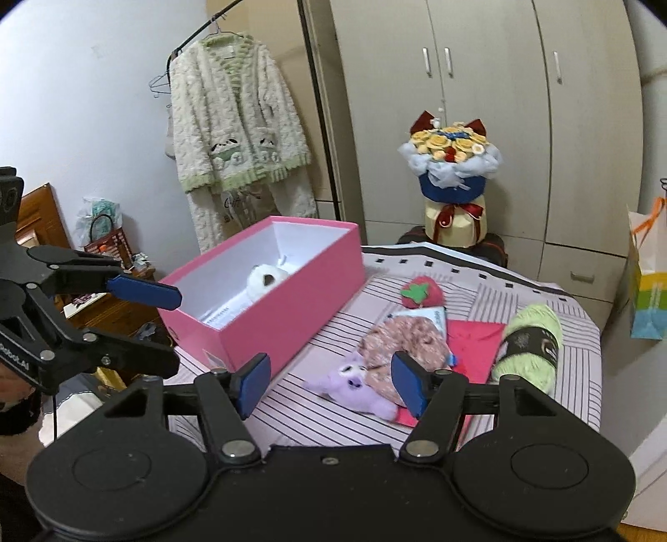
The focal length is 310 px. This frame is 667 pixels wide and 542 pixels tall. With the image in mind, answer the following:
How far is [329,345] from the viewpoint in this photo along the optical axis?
1.413ft

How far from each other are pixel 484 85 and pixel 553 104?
0.751ft

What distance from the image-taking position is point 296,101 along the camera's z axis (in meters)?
1.190

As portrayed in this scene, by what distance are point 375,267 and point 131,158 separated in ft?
4.712

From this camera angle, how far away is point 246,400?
10.2cm

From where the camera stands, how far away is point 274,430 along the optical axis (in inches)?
12.62

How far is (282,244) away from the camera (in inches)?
24.43

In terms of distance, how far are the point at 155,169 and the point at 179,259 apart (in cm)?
54.9

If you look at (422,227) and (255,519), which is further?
(422,227)

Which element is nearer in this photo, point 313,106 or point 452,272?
point 452,272

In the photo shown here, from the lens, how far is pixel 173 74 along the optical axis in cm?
83.8

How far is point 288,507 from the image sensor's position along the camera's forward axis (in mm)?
42

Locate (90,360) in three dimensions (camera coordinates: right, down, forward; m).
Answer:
(-0.113, 0.034, 0.112)

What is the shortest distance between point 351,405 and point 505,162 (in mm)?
914

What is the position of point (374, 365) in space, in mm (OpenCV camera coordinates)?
(46, 77, 307)

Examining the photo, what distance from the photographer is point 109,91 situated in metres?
1.017

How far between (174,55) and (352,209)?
48.92 inches

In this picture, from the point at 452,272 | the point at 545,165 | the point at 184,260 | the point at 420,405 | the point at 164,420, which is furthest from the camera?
the point at 184,260

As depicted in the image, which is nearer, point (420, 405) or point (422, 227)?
point (420, 405)

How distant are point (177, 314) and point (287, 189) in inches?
43.85

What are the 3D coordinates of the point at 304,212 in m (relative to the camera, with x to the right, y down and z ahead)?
(-0.117, -0.361, 1.435)

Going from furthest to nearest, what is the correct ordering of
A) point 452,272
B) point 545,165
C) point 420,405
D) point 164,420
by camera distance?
point 545,165, point 452,272, point 420,405, point 164,420

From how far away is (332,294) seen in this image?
1.517 ft
